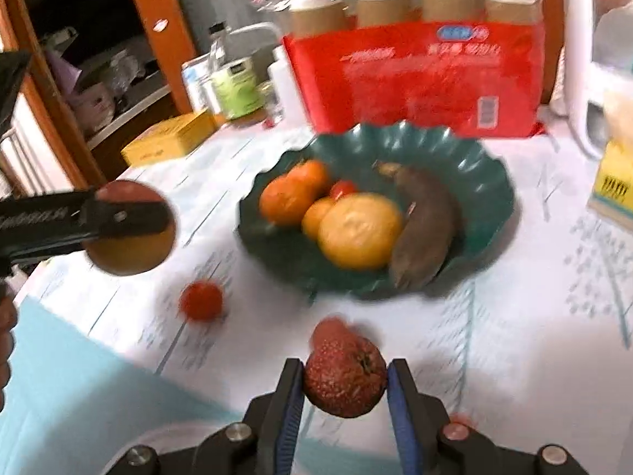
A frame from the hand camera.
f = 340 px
Q1. Depth relative to the camera, the loose tomato at column 201, row 300 vs the small rough red fruit at column 345, row 375: closer or farther?
A1. farther

Q2. Does sliding the apple across to the small rough red fruit at column 345, row 375 bring it closer to the camera or take it farther from the camera?
A2. closer

Q3. To bring the small rough red fruit at column 345, row 375 to the apple, is the motion to the right or to the left in the image?
A3. left

